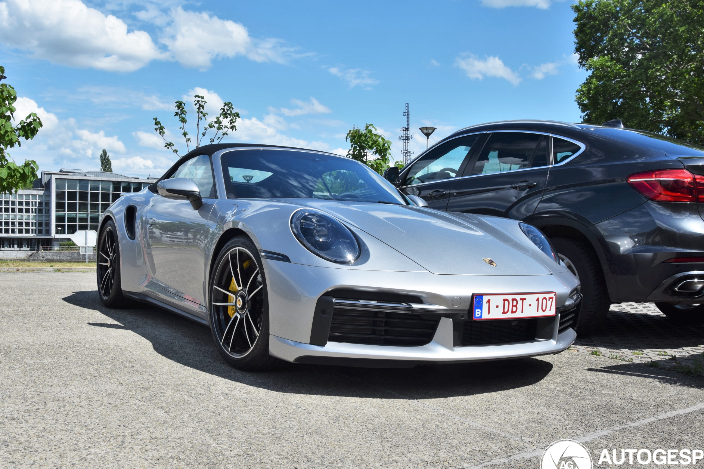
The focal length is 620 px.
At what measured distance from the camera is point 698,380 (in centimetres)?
326

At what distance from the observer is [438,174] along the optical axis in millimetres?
5572

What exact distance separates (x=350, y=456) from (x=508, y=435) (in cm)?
64

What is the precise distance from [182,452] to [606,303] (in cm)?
321

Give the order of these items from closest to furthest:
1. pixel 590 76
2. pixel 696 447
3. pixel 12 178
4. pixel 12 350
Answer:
pixel 696 447, pixel 12 350, pixel 12 178, pixel 590 76

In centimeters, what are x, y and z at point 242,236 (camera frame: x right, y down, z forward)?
(-59, 1, 331)

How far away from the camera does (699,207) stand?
3809 millimetres

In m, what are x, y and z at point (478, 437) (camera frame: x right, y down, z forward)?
(0.47, 0.75, 2.28)

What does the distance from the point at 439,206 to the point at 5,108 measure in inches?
737

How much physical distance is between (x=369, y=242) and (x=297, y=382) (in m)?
0.77

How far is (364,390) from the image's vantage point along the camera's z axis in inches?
115

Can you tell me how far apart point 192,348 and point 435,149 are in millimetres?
3067

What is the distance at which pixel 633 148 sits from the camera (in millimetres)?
4134

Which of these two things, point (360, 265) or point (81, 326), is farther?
point (81, 326)

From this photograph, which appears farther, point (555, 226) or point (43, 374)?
point (555, 226)

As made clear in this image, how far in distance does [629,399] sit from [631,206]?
151 centimetres

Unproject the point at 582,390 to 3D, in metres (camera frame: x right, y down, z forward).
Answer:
(1.13, 0.77, 3.03)

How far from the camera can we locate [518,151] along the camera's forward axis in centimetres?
490

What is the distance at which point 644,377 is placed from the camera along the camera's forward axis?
10.9ft

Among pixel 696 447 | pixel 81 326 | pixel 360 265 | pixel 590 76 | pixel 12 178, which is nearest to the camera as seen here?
pixel 696 447

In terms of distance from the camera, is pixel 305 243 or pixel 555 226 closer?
pixel 305 243

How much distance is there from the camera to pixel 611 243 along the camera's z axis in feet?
13.1

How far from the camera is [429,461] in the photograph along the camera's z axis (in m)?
2.02
